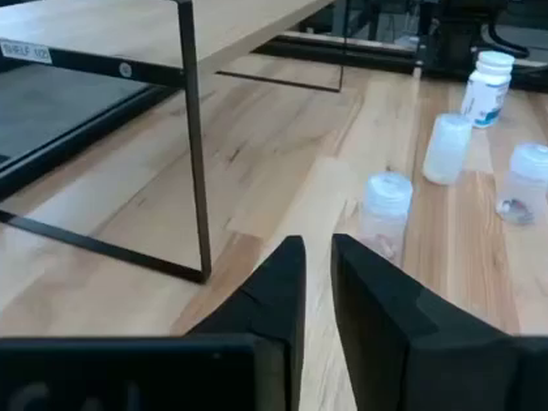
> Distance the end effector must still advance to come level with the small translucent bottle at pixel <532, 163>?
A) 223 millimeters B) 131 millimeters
A) 223 millimeters
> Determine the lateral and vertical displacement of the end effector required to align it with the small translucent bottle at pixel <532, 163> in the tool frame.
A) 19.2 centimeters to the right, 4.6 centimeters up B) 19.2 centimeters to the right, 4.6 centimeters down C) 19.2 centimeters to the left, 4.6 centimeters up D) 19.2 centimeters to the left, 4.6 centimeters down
B) 19.2 centimeters to the right, 4.6 centimeters down
